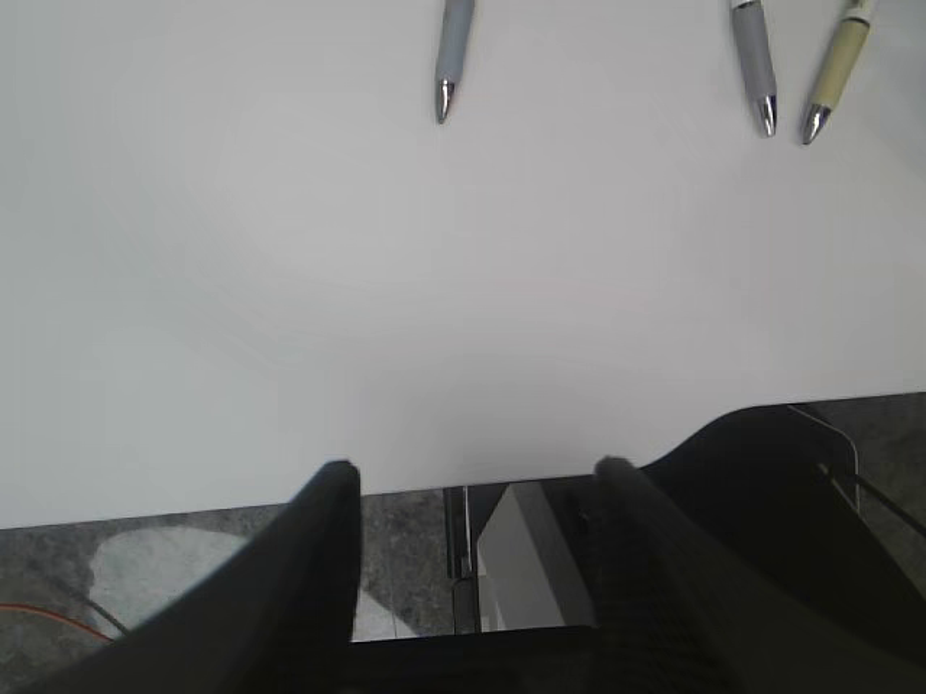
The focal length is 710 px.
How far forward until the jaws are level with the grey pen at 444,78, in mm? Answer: 213mm
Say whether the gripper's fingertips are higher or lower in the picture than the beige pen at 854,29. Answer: Lower
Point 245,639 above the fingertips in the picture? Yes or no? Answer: No
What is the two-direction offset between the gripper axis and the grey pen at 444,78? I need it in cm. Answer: Left by 1.2cm; up by 6.2cm
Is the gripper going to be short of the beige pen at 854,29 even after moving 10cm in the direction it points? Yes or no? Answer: Yes
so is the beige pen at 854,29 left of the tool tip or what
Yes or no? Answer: No
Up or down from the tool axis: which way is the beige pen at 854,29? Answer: Up
